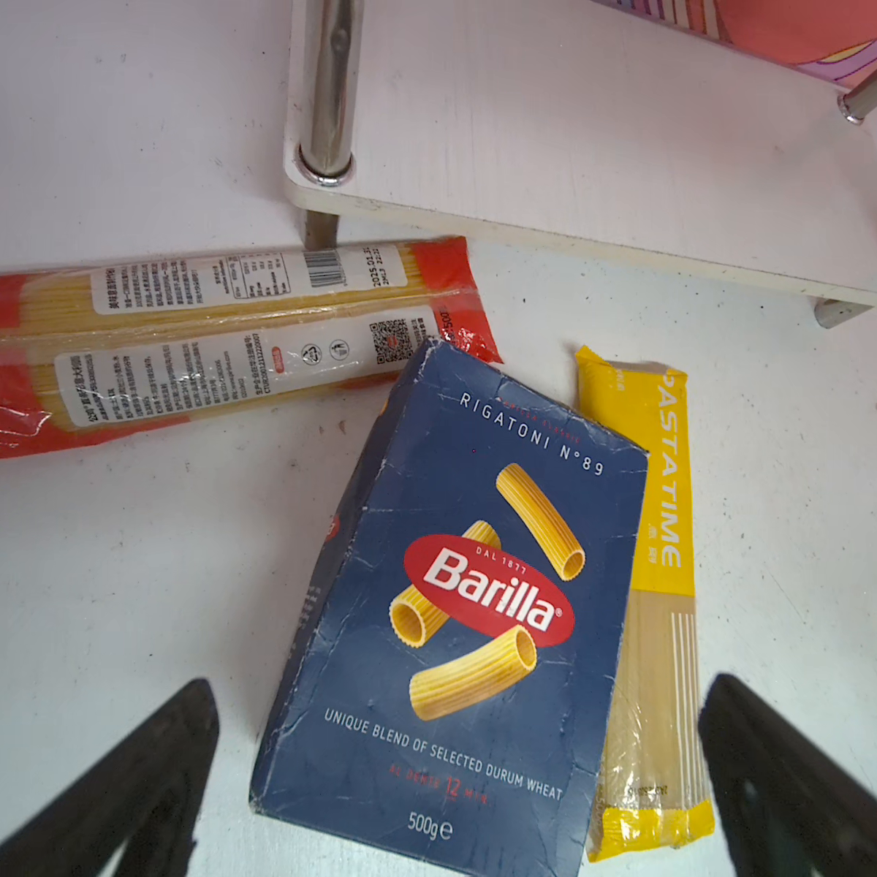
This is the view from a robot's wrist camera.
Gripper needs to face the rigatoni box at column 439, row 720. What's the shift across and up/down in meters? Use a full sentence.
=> Depth aside, aligning with the rigatoni box needs a move of 0.005m left and 0.103m down.
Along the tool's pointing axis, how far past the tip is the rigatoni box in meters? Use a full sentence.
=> The forward offset of the rigatoni box from the gripper's fingertips along the approach axis is 0.070m.
